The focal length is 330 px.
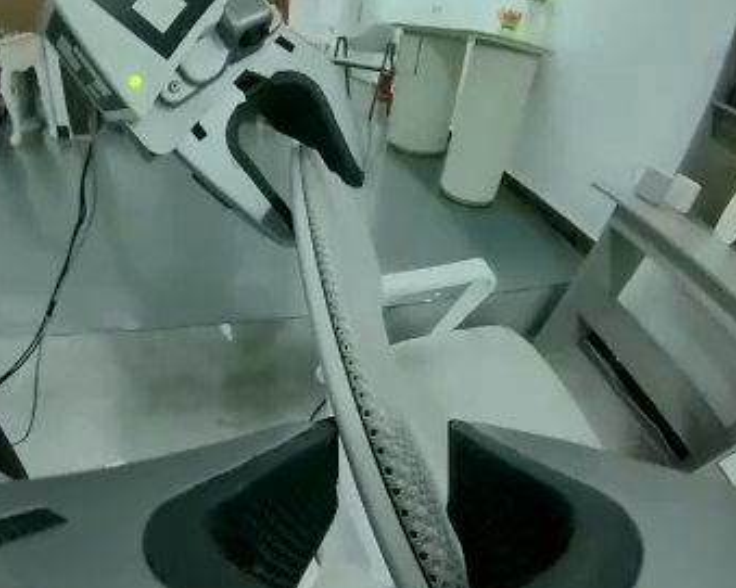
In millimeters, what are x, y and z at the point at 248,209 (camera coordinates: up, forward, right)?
(49, 184, -70)

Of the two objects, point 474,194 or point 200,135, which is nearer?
point 200,135

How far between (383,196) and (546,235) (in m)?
0.764

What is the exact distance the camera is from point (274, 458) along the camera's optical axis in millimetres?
79

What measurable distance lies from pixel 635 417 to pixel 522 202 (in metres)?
1.136

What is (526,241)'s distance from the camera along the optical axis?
1.268 metres

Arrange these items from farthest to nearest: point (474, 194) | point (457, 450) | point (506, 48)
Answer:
point (474, 194), point (506, 48), point (457, 450)

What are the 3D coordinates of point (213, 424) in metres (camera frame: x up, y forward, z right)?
(-0.386, 0.905, -0.455)

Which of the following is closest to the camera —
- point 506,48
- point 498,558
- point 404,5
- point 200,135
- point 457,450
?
point 498,558

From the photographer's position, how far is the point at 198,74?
0.134 meters

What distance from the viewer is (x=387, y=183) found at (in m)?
1.548

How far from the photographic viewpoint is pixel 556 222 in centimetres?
137.2

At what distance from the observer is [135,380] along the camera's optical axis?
81.7cm

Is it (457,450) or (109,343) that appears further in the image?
(109,343)

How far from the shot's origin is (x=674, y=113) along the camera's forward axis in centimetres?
74.6

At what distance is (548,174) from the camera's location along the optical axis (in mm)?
1389

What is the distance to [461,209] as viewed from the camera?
1424mm

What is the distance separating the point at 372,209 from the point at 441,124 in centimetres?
90.1

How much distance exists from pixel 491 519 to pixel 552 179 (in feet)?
5.454

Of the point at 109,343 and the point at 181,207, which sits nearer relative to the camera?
the point at 109,343

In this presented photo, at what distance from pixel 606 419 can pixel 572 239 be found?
2.574ft

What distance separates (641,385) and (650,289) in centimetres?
36.4

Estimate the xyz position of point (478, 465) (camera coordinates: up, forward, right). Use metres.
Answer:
(-0.053, 0.092, 0.033)
